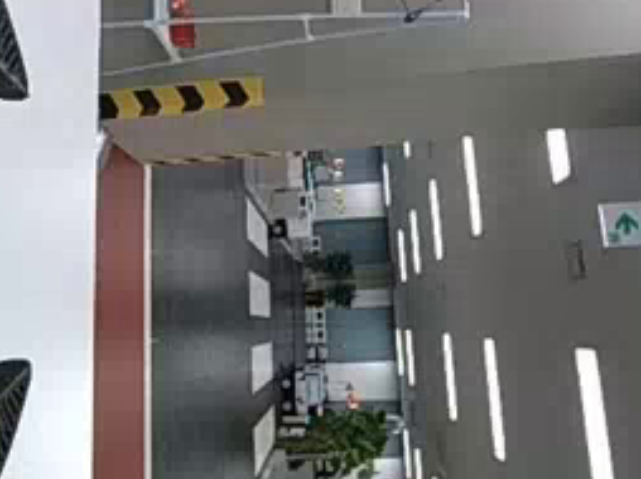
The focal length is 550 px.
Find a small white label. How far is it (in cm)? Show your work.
Location: (627, 228)
Edges: (625, 201), (628, 244)
Size in pixels = sqrt((628 - 625)**2 + (244 - 201)**2) = 43 px
Real size ~ 22.0 cm
Distance = focal length * real size / size in pixels = 550 * 22.0 / 43 = 281.4 cm
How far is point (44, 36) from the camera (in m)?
0.509
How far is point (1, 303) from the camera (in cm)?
42.4
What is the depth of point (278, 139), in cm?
278.4
